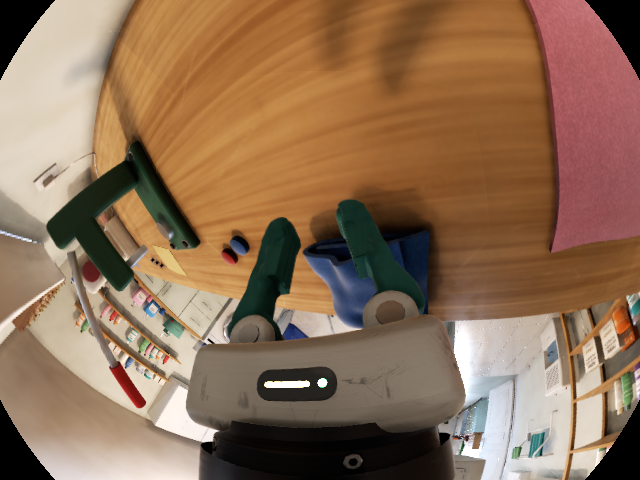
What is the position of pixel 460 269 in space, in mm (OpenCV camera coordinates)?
(133, 28, 173)

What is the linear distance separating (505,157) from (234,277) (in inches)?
16.01

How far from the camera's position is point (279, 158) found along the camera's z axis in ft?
0.567

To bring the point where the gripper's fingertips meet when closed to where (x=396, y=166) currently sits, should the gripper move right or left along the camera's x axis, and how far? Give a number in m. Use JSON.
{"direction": "right", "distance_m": 0.056}

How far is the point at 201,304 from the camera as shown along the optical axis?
7.106 ft

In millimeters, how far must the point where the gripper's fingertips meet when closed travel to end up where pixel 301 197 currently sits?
77

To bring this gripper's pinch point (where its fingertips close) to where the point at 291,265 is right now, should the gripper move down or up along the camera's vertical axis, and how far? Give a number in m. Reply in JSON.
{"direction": "down", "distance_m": 0.021}

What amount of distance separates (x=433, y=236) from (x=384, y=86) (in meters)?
0.123

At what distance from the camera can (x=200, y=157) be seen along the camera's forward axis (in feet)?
0.673

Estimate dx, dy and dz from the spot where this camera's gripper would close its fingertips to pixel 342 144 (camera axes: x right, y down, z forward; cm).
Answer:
(1.8, -6.1, 2.3)

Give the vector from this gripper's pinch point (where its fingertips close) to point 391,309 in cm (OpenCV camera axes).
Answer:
(2.4, 3.0, -6.0)

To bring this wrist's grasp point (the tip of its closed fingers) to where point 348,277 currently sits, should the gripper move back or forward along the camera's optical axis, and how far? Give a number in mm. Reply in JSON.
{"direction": "forward", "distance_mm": 54}

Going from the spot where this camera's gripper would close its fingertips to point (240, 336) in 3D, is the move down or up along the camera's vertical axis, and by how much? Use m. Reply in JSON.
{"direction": "down", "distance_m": 0.044}

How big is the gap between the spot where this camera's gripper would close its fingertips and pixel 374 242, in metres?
0.043

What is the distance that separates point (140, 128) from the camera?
20.9 cm

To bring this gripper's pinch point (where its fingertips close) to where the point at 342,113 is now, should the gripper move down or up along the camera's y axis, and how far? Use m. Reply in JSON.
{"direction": "up", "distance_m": 0.078}

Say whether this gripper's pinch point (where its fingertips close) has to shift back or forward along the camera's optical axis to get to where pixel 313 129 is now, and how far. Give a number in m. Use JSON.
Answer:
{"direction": "forward", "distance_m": 0.022}

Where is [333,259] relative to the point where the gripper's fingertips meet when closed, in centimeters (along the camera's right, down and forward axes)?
(1.3, 2.5, 6.3)

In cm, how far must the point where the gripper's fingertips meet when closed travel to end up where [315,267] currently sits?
8.9

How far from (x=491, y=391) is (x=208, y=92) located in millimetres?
4777
